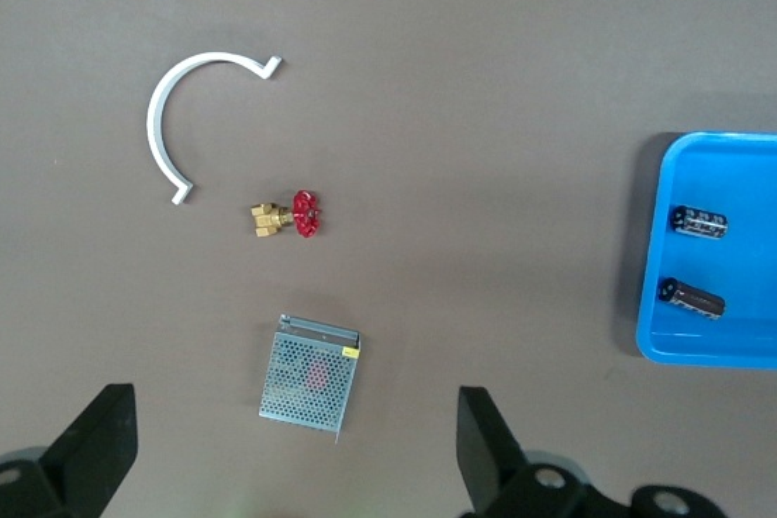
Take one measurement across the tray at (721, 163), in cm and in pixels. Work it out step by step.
True span ≈ 26.4 cm
Edges: (705, 133), (705, 365)
Apparent span = 365 − 133 = 232 px
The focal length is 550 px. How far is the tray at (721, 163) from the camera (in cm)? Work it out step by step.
Depth = focal length × true span ÷ apparent span = 550 × 26.4 ÷ 232 = 62.6 cm
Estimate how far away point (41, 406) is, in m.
0.695
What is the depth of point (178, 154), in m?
0.628
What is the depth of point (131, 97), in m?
0.618
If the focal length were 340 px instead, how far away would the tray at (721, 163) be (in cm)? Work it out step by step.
Depth = focal length × true span ÷ apparent span = 340 × 26.4 ÷ 232 = 38.7 cm
